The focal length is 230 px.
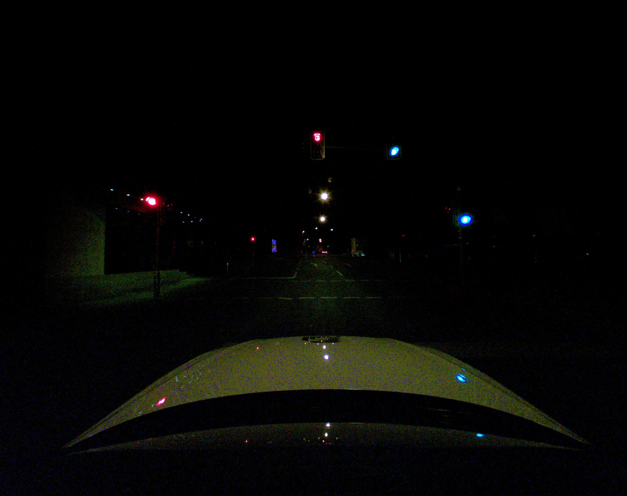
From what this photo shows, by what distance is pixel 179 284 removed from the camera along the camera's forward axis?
385 inches

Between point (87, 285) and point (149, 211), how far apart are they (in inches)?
108

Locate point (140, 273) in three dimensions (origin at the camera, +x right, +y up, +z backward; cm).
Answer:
(-664, -97, -878)

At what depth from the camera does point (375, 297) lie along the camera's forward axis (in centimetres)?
727

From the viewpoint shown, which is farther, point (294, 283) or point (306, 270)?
point (306, 270)

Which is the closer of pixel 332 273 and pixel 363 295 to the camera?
pixel 363 295

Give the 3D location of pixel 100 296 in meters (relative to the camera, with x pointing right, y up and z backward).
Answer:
(-6.64, -1.49, -7.16)

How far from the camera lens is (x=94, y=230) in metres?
7.04

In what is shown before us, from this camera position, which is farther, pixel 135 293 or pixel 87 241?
pixel 135 293

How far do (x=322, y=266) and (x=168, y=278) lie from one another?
39.2ft

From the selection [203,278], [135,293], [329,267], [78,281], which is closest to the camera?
[78,281]

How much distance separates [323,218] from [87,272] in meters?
43.7

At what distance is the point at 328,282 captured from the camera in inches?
418

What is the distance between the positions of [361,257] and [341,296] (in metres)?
24.6

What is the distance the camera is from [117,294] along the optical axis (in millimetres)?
7658

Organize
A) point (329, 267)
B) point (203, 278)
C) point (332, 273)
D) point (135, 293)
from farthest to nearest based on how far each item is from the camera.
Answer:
point (329, 267)
point (332, 273)
point (203, 278)
point (135, 293)

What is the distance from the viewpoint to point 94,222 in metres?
7.05

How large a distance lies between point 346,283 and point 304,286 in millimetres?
1964

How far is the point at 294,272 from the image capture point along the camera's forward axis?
15381mm

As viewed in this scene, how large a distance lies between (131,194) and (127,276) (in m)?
2.97

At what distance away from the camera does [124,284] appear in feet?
26.4

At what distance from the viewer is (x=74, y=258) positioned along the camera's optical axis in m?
6.45

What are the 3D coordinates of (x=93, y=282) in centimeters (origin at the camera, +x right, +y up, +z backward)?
(-666, -107, -698)
